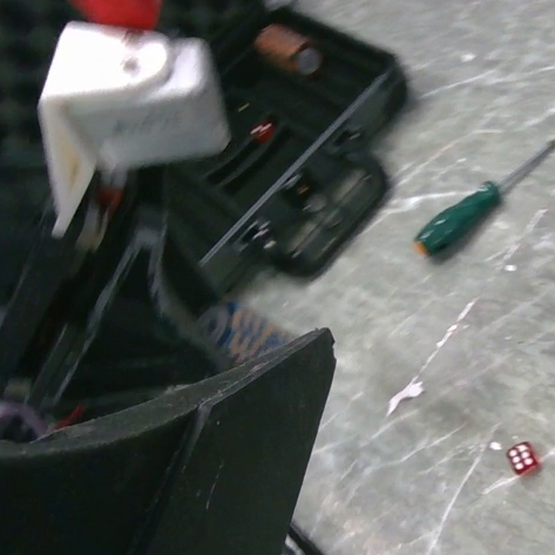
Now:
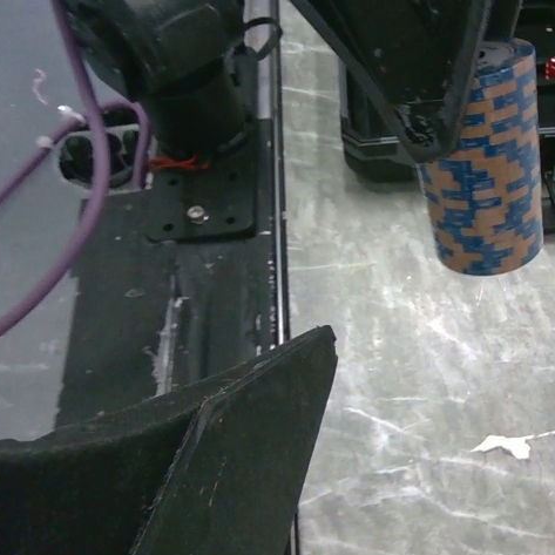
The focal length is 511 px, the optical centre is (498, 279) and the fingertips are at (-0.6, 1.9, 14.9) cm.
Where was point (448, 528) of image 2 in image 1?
[405, 471]
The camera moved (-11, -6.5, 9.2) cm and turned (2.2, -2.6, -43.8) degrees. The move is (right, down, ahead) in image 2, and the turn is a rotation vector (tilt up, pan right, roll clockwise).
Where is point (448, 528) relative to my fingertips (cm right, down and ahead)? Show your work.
In image 1: (405, 471)
Lens distortion: small
Corrected for the turn = (405, 471) rotated by (-2.2, 2.6, 43.8) degrees = (312, 379)
Disparity in y = 379 - 528 = -149 px
Pixels from centre = 379 - 279 = 100 px
Depth = (focal length * move down - pixels from centre * move ahead) / disparity = (511 * (-6.5) - 100 * 9.2) / (-149) = (-3321.5 - 920) / (-149) = -4241.5 / (-149) = 28.5 cm
Right of the camera = (x - centre x) * depth / focal length = (448 - 498) * 28.5 / 511 = -2.8 cm
Down from the camera = (y - centre y) * depth / focal length = (528 - 279) * 28.5 / 511 = 13.9 cm
From the fingertips = (right, down, depth) - fingertips = (-2.8, 13.9, 28.5) - (-0.6, 1.9, 14.9) = (-2.2, 12.0, 13.6) cm
Between the fingers? no
